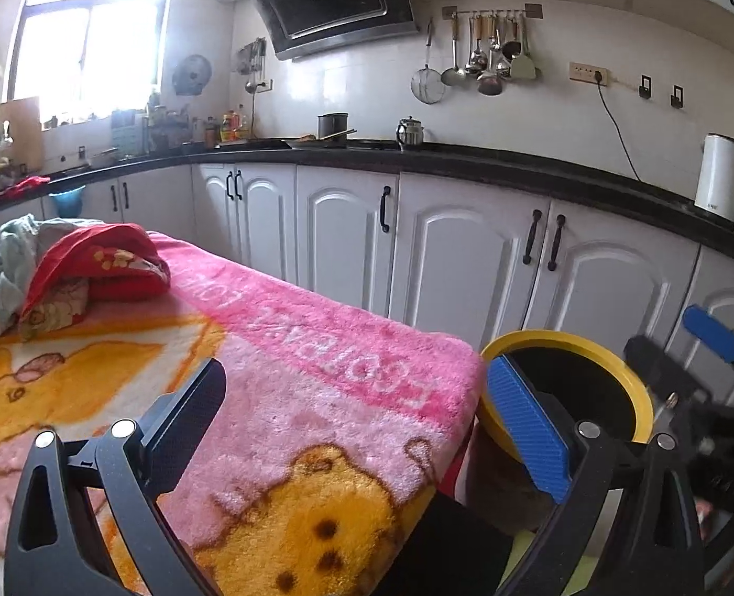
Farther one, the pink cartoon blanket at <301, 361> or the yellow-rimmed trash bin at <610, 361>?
Probably the yellow-rimmed trash bin.
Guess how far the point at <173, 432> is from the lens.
Estimated at 7.3 centimeters.
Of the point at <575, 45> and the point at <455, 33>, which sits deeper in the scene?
the point at <455, 33>
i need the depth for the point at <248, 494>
The point at <248, 494> sits about 18.0 centimeters away.
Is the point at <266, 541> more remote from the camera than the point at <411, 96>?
No.
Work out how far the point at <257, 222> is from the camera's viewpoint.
About 124.6 centimeters.
